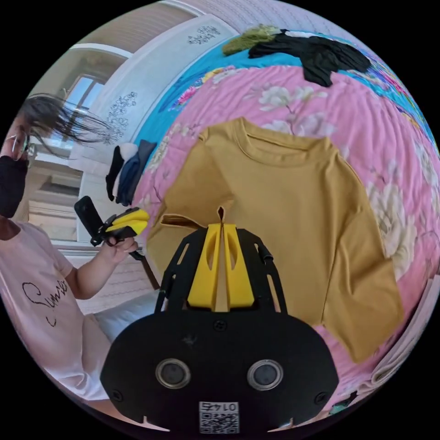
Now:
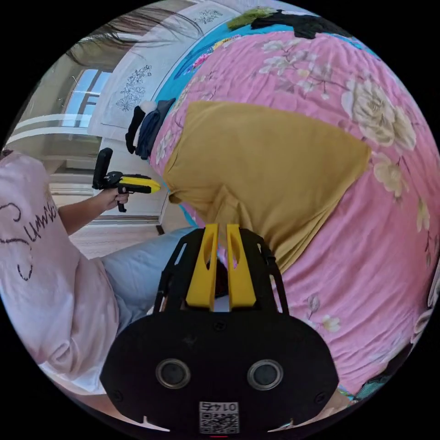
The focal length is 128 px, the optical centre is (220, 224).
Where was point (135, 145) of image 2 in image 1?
[115, 194]
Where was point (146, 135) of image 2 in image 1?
[126, 183]
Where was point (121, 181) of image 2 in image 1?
moved
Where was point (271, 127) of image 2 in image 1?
hidden
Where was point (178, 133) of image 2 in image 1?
[157, 204]
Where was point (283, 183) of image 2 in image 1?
hidden
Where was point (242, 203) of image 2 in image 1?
hidden
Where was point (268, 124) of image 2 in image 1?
hidden
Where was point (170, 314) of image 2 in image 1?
on the gripper
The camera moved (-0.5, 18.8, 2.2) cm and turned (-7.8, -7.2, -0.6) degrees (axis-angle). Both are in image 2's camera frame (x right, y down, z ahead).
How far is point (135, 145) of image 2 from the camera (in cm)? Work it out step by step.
Match in image 1: (115, 194)
Lens distortion: too large to triangulate
Depth ≈ 50.2 cm
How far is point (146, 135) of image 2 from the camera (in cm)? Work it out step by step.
Match in image 1: (126, 183)
Lens distortion: too large to triangulate
Depth ≈ 50.3 cm
